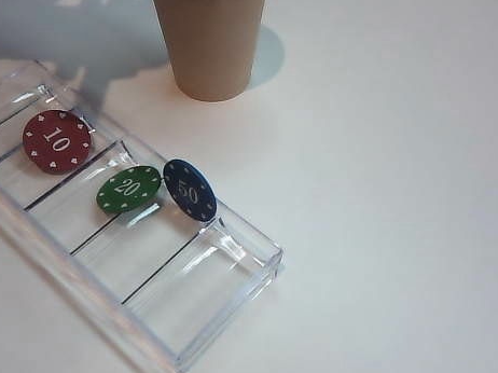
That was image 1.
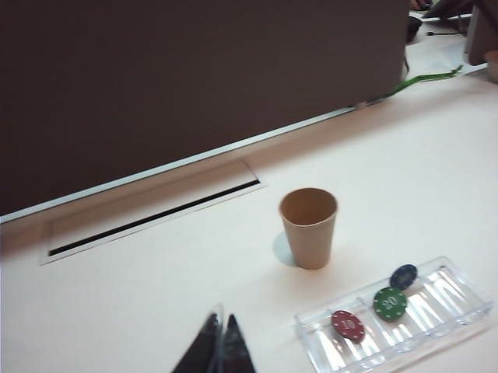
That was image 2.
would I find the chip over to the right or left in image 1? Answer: Left
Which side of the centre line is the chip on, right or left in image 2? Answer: Right
